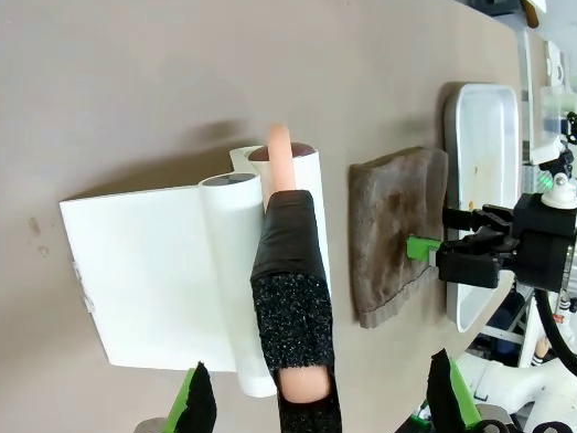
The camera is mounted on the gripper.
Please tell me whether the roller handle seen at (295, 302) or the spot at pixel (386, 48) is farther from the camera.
The farther one is the spot at pixel (386, 48).
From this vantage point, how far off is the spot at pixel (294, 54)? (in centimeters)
That's 29.2cm.
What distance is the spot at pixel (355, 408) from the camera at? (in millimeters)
About 425mm.
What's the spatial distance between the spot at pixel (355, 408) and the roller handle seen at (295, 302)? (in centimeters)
About 38.3cm.
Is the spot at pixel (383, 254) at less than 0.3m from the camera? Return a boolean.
False
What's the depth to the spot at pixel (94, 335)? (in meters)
Somewhere near 0.211m.
